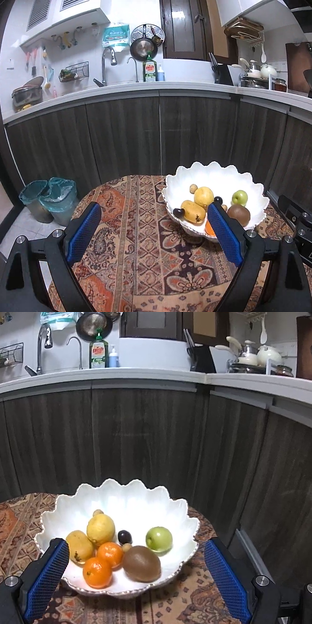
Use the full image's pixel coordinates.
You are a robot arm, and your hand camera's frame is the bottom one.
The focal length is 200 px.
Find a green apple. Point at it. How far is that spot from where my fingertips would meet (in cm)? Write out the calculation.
Where the fingertips would meet: at (138, 539), depth ≈ 12.9 cm
Green apple: at (159, 538), depth ≈ 33.3 cm
Ahead = object depth - fingertip depth = 33.3 - 12.9 = 20.4 cm
Right of the fingertips ≈ 3.8 cm
Down from the fingertips ≈ 5.5 cm
Straight-line distance = √(ahead² + right² + down²) = √(20.4² + 3.8² + 5.5²) = 21.5 cm
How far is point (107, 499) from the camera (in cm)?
44.9
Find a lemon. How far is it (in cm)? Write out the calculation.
Pixel: (100, 530)
Edges: (86, 534), (114, 523)
Apparent span = √((114 - 86)² + (534 - 523)²) = 30 px
True span ≈ 5.3 cm
Distance = focal length × true span / apparent span = 200 × 5.3 / 30 = 35.3 cm
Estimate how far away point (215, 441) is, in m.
0.641
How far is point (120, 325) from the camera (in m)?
0.967
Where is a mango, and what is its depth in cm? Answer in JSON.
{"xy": [79, 546], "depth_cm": 31.5}
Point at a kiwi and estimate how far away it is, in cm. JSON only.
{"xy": [143, 564], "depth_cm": 27.8}
